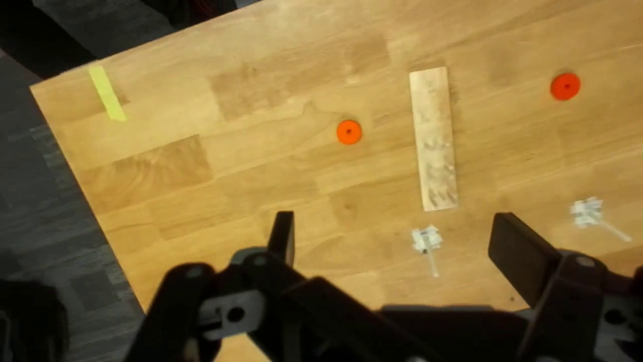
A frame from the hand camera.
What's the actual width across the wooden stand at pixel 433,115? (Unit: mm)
56 mm

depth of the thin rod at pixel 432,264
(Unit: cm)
62.2 cm

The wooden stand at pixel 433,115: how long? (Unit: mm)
218 mm

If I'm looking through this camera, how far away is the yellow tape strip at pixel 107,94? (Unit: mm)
577 mm

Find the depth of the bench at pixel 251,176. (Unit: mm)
600 mm

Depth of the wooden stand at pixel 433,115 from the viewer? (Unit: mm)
547 mm

